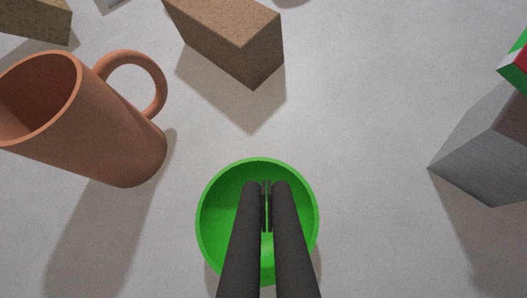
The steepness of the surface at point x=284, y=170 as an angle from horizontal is 74 deg.
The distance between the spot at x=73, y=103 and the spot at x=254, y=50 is 12.8 cm.
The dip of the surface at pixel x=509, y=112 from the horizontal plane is 0 deg.
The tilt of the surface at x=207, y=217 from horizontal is 68 deg.
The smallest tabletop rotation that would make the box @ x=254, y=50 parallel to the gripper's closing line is 44 deg.
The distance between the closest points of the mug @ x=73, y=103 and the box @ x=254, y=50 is 5.0 cm.
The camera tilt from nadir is 25 deg.
